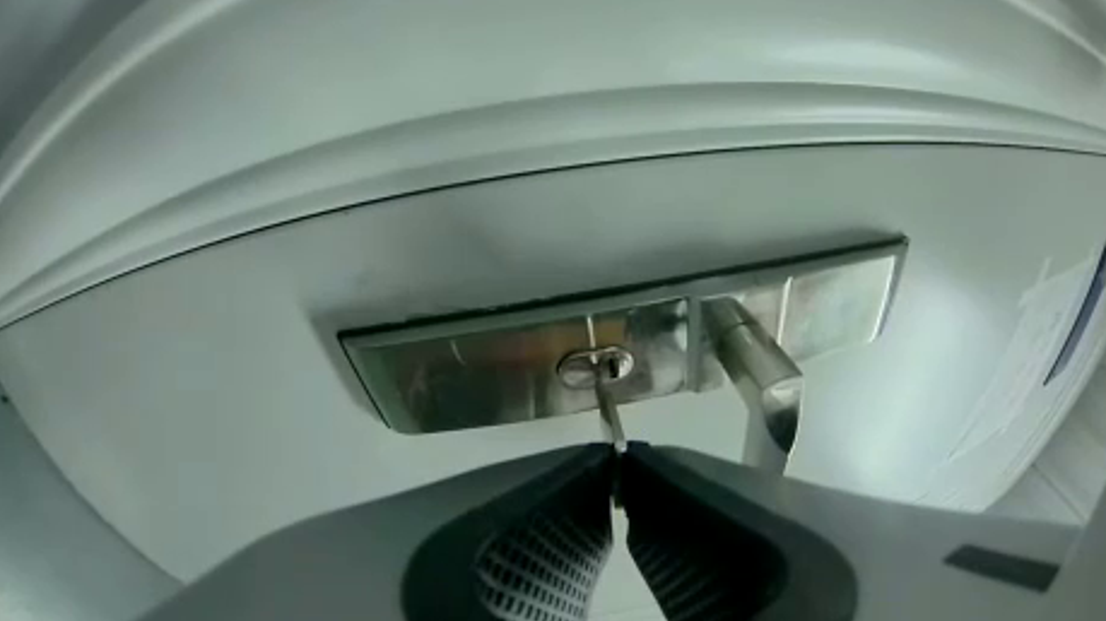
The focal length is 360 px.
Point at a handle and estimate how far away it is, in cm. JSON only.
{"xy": [765, 374], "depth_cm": 14.9}
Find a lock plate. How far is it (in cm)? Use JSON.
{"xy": [461, 369], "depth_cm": 17.2}
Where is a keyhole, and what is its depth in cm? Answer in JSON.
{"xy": [610, 367], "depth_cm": 17.9}
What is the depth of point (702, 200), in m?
0.161
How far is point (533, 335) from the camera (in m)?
0.168
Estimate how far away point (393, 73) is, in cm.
10.7
